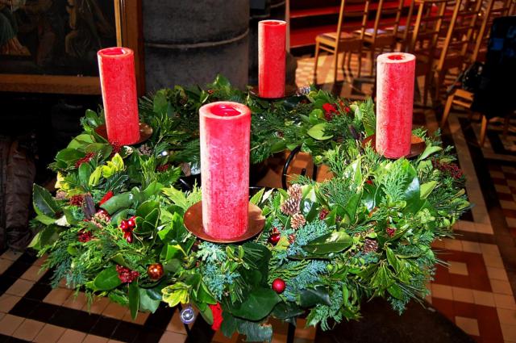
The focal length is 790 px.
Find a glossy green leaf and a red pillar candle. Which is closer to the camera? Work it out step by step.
Glossy green leaf: at (257, 304), depth ~ 117.3 cm
Red pillar candle: at (225, 168), depth ~ 103.0 cm
Compare the depths: 103.0 < 117.3
Closer to the camera: red pillar candle
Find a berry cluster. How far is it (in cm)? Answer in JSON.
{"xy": [448, 169], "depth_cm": 144.2}
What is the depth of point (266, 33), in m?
1.48
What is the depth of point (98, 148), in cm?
141.6
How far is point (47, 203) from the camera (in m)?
1.30
